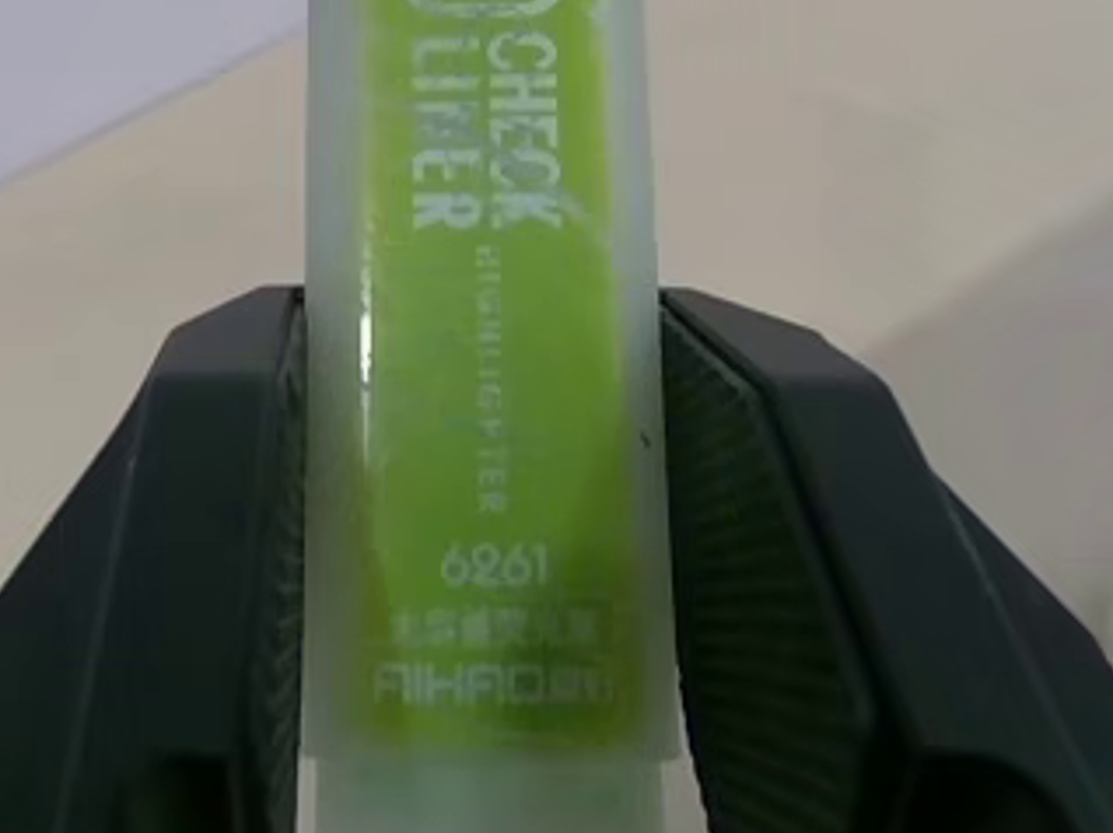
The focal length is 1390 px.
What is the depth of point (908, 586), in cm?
6.3
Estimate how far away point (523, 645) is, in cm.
8.6
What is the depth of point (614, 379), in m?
0.088
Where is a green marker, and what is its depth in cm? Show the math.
Location: (484, 624)
Opposite edges: (313, 129), (645, 129)
Size in the image = 645 - 313 = 332 px
Real size ~ 2.2 cm
Depth = focal length * real size / size in the image = 1390 * 2.2 / 332 = 9.2 cm
